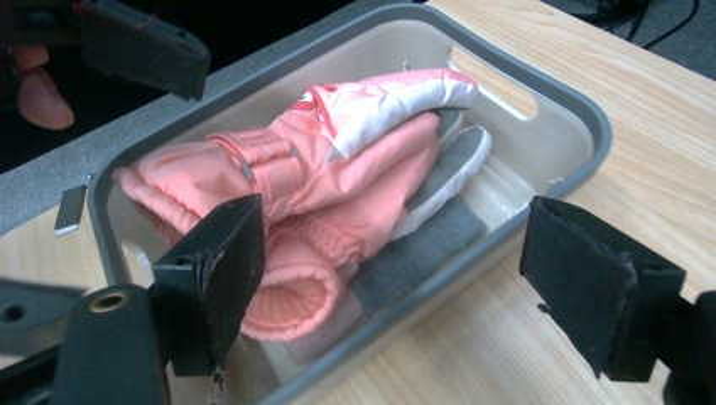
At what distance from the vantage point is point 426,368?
0.223 meters

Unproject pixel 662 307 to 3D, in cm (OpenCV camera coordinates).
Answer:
(5.6, 1.9, 6.7)

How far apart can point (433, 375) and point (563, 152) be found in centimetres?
15.9

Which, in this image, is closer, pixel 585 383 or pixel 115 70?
pixel 115 70

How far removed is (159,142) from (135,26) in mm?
140

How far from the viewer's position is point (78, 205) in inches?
13.28

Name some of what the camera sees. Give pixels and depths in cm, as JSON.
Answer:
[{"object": "grey-rimmed translucent bin", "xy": [583, 102], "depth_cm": 20.0}, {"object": "small grey tag", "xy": [71, 206], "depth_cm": 33.7}]

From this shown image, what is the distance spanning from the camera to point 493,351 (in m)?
0.223

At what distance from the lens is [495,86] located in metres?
0.255

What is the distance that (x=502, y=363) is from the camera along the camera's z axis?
21.9cm

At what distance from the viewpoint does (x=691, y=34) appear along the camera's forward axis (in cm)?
118.4

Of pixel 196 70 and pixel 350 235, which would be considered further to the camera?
pixel 350 235

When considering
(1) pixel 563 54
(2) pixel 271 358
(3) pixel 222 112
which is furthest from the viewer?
(1) pixel 563 54

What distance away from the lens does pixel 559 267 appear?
0.280 ft

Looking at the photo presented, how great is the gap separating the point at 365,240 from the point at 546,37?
1.011 feet

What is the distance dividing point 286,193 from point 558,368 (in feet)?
0.614

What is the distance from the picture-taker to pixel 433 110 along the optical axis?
221mm

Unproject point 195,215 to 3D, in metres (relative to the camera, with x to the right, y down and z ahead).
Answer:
(-0.053, 0.004, 0.120)
